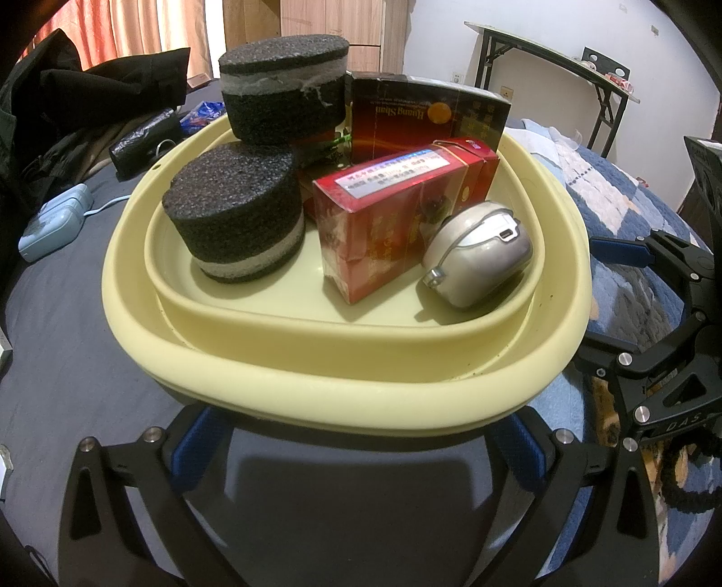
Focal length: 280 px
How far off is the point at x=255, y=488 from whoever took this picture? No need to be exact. 0.09 m
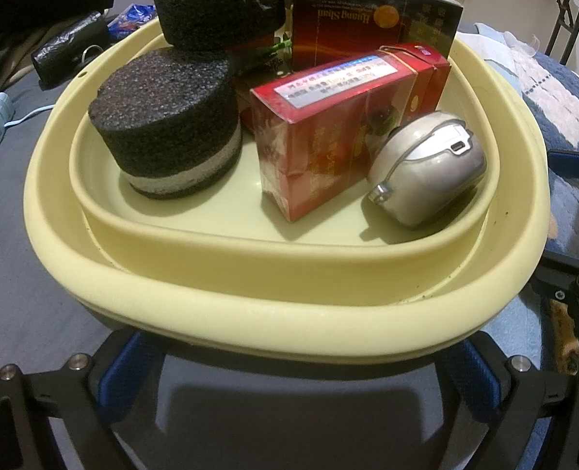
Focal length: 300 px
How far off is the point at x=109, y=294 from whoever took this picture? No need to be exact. 0.07 m
